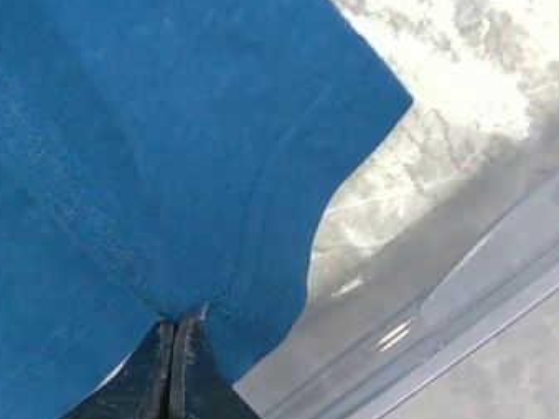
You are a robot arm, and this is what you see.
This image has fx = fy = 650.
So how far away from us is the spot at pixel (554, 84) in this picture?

0.236 meters

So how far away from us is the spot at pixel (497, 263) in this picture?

0.252 meters

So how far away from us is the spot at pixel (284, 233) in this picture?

0.209 meters

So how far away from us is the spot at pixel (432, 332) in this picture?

0.253 meters

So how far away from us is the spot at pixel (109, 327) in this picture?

0.211 meters

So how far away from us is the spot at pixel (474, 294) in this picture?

0.253 meters

